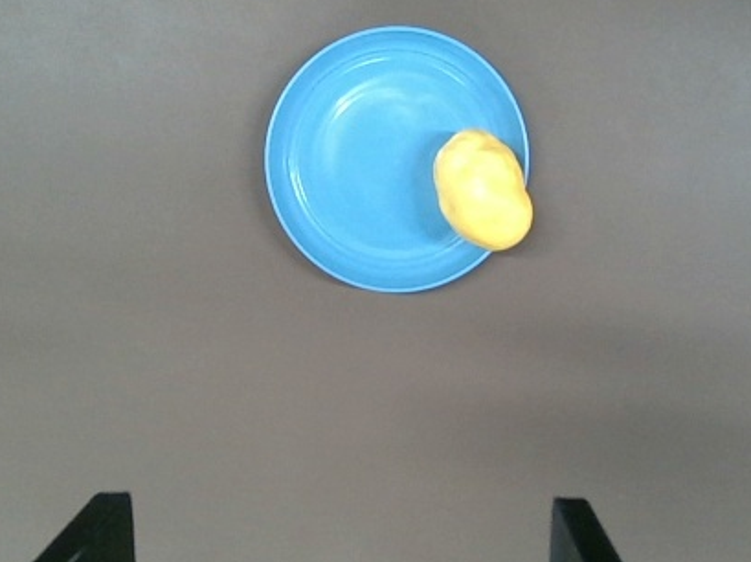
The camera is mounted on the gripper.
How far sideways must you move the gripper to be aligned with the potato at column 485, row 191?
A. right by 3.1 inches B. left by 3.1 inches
A
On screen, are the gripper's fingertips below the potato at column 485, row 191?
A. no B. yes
B
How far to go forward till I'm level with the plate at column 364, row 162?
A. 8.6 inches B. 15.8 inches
B
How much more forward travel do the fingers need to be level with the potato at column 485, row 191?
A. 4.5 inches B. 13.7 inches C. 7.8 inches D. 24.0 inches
B
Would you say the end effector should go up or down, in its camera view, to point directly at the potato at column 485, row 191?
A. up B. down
A
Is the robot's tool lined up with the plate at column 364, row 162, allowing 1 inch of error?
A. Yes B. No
B
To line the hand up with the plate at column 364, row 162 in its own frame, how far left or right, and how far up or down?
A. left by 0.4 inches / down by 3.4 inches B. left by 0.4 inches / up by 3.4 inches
B
